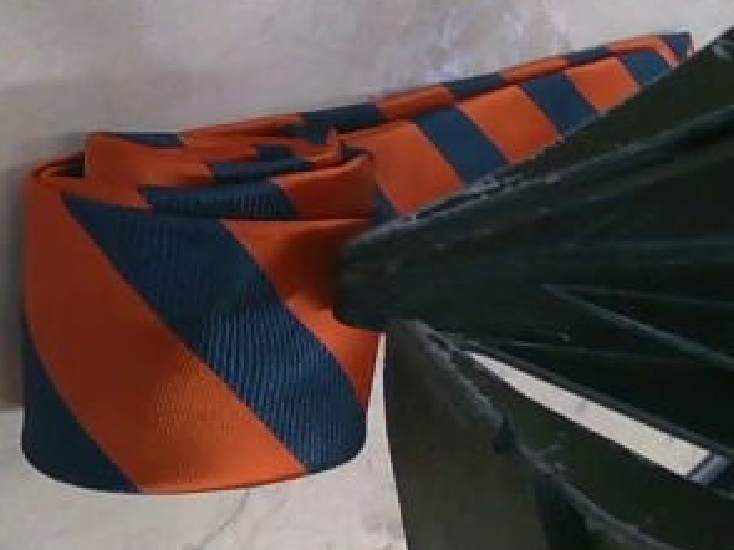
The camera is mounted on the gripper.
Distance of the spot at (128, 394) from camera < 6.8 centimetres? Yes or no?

no

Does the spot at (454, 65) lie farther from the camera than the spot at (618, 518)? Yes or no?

yes

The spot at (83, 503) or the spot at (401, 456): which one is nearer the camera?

the spot at (401, 456)

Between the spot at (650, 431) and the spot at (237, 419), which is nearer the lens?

the spot at (237, 419)

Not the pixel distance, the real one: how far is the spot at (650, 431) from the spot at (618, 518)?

approximately 37.8 centimetres

